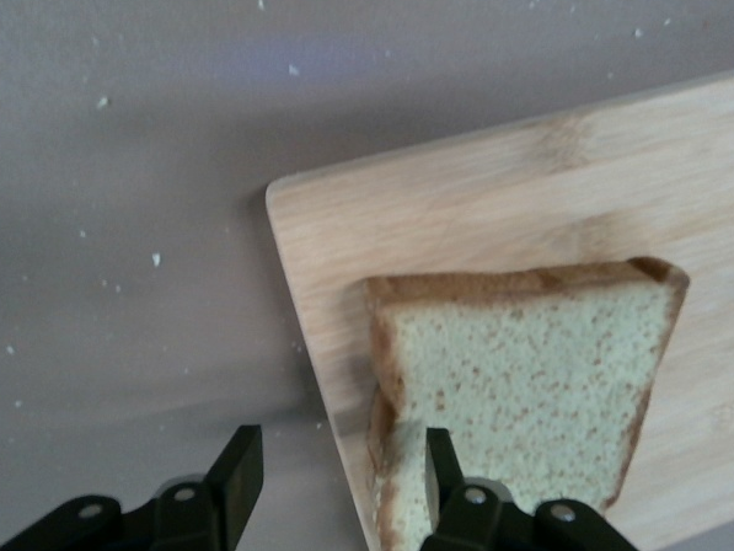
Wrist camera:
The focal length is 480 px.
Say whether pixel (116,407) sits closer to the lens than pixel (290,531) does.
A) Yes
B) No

A)

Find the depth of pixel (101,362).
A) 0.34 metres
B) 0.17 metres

B)

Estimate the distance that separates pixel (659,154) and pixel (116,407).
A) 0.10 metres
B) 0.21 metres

B)

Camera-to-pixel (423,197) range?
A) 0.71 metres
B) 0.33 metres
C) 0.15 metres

C)

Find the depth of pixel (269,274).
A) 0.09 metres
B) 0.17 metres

B)

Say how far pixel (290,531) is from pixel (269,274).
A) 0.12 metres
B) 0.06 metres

A)

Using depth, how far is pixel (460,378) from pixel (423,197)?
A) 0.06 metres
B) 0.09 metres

A)

